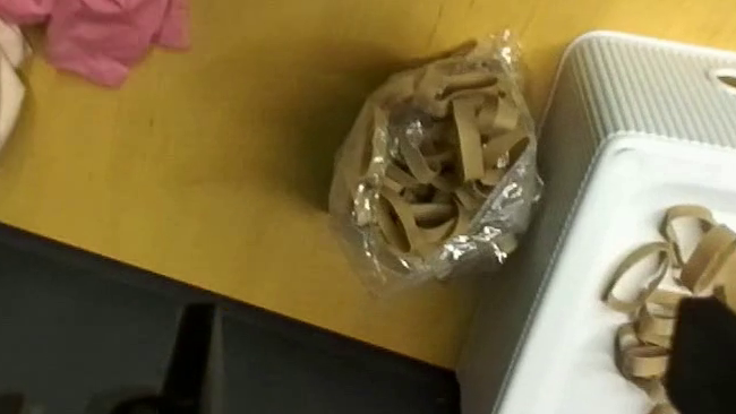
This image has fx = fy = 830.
Q1. Tell me the distance between the point at (9,251) and the point at (343,72). (Unit: inches)
A1. Somewhere around 16.0 in.

Q2. Tell me how far it is between the point at (471,62) and the point at (287,204). (Unit: inches)
A2. Roughly 9.6 in.

Q3. what is distance of the point at (471,62) to the camera
(Unit: inches)
A3. About 23.1 in from the camera.

Q4. What distance separates the point at (431,198) from the camera? (Unit: inches)
A4. 22.9 in, roughly.

Q5. Which of the point at (515,368) or the point at (9,251) is the shorter distance from the camera?
A5. The point at (515,368) sits closer.

Q6. For this image, determine the depth of the point at (287,204). (Unit: inches)
A6. The camera is 29.8 in from the point at (287,204).

Q7. In this image, is the point at (343,72) over 13 in away from the camera? Reply YES or NO.
A7. YES

